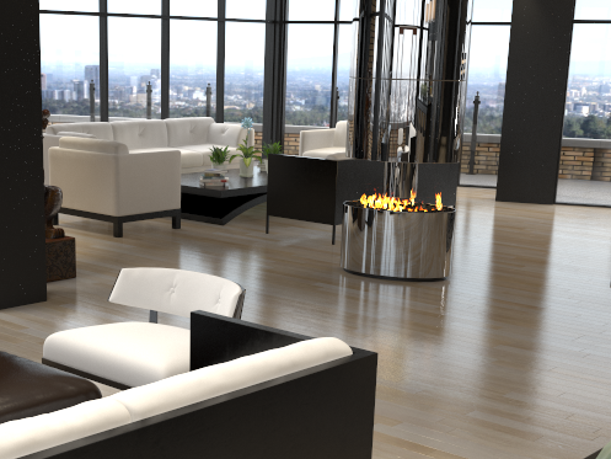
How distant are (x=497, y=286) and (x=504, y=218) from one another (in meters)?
3.59

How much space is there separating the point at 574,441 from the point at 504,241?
546 centimetres

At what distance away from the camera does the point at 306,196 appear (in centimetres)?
1000

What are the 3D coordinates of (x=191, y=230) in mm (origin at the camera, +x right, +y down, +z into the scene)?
(-1094, 13, 10388)

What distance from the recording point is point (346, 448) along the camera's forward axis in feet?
11.3

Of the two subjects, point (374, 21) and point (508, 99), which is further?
point (508, 99)

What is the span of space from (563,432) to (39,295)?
3.73 meters

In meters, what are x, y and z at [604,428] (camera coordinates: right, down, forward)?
(1.40, 0.94, 5.15)

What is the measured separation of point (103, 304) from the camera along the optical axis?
23.8ft

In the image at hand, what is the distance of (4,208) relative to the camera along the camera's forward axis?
694 cm

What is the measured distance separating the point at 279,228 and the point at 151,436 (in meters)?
7.97

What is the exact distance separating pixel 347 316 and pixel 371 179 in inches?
126

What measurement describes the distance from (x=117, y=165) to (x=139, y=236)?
2.25 feet

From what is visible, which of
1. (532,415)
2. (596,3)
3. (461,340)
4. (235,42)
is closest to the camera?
(532,415)

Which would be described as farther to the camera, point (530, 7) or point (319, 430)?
point (530, 7)

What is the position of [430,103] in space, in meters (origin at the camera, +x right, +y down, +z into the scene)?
(0.90, -0.89, 8.12)

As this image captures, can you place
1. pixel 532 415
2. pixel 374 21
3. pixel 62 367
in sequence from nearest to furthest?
pixel 62 367
pixel 532 415
pixel 374 21

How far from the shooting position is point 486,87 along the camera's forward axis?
14.3 metres

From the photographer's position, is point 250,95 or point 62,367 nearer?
point 62,367

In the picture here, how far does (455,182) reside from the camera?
11.3 meters

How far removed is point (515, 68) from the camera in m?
12.9

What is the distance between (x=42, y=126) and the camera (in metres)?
7.11

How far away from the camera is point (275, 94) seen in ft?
49.1
